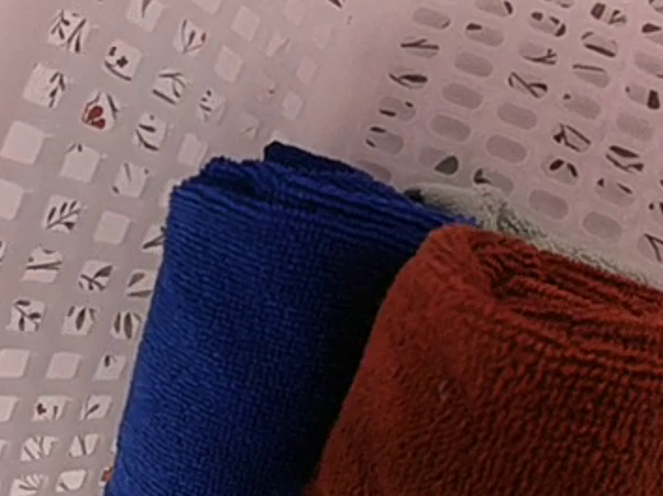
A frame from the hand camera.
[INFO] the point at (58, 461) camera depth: 5 inches
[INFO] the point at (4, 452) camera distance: 5 inches
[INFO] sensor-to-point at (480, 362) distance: 3 inches
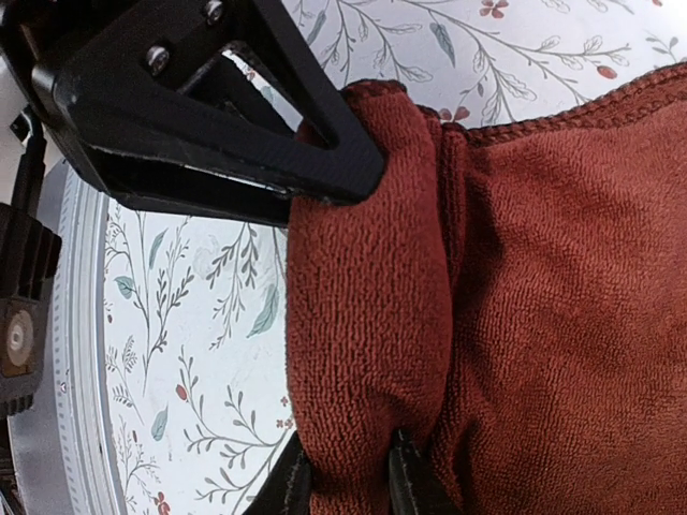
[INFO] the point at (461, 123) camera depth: 5 inches
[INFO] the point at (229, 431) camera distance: 6 inches
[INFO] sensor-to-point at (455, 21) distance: 5 inches
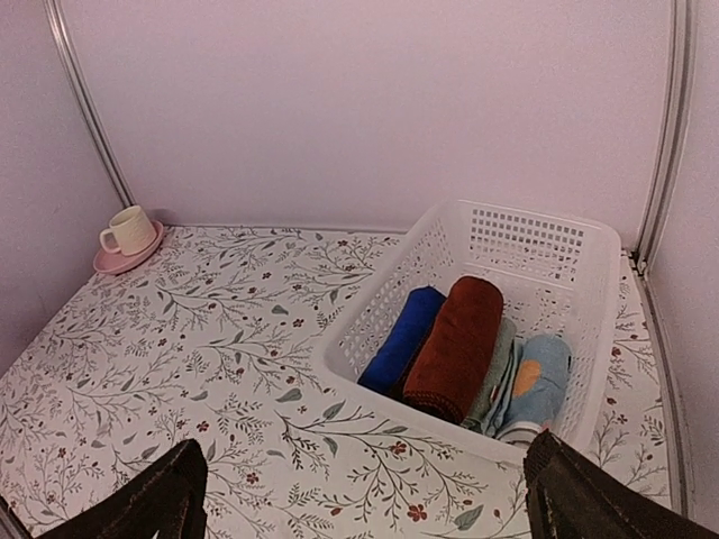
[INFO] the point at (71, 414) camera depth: 18 inches
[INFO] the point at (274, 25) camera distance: 20 inches
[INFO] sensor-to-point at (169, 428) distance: 17 inches
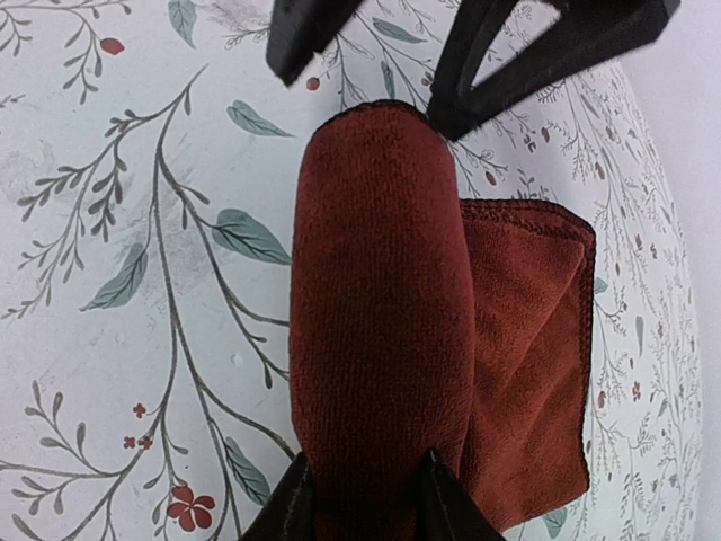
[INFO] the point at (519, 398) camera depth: 6 inches
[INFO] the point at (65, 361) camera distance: 3 inches
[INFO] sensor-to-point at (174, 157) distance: 4 inches
